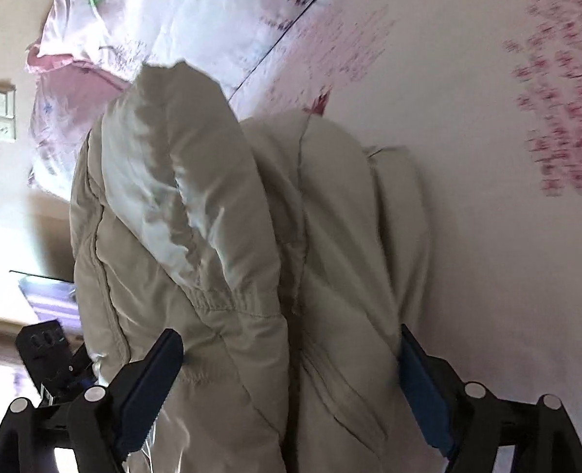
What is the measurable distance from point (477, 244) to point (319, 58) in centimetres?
21.4

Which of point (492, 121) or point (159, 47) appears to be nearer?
point (492, 121)

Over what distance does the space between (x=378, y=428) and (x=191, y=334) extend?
0.274 feet

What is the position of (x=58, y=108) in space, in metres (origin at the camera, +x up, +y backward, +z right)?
(0.236, -0.376, -0.406)

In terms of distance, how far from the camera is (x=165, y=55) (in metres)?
0.293

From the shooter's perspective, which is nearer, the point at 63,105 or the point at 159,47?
the point at 159,47

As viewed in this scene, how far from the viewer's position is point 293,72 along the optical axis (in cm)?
27.3

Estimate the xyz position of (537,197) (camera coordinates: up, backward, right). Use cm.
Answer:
(1.8, -9.3, 10.3)

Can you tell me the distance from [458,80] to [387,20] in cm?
9.2

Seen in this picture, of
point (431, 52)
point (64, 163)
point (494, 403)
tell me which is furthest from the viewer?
point (64, 163)

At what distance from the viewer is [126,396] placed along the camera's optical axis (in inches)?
2.63

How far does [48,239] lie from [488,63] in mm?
1266

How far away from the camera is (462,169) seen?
0.425 feet

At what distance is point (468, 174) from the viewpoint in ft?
0.412

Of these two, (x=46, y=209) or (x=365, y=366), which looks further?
(x=46, y=209)

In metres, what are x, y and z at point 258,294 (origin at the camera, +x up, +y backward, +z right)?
(-0.021, -0.106, -0.012)

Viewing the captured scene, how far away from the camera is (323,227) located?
11.6 centimetres

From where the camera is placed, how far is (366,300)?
0.105 meters

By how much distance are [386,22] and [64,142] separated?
1.839 ft

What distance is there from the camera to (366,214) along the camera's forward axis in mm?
117

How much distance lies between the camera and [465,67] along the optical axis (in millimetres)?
130

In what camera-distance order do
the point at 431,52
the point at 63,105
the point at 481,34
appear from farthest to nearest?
the point at 63,105, the point at 431,52, the point at 481,34
